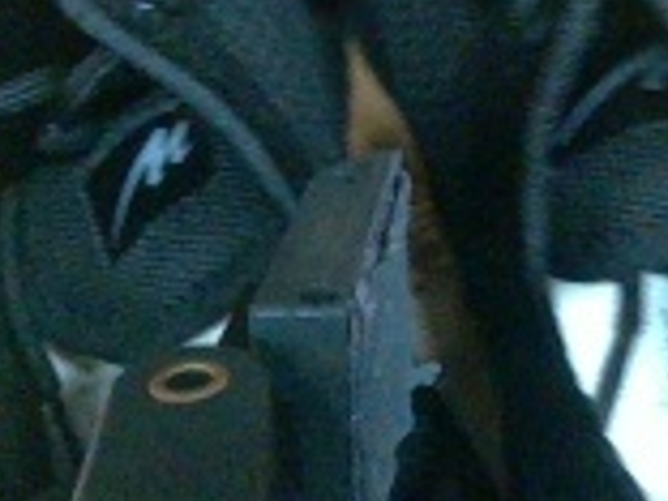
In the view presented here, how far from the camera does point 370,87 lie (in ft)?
0.821

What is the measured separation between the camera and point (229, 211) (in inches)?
7.33

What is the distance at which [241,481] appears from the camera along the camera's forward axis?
6.5 centimetres

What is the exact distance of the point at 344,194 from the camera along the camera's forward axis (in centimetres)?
9.8
